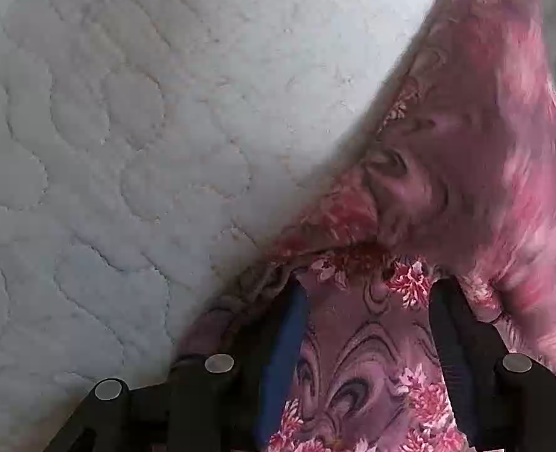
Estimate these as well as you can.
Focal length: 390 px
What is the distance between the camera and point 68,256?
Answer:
Approximately 77 millimeters
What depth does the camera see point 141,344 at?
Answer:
Approximately 86 millimeters
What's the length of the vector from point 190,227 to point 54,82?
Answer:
Approximately 47 millimeters
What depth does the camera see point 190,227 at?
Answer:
Approximately 94 millimeters
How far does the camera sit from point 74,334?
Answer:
Approximately 77 millimeters
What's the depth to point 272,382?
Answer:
Approximately 79 millimeters
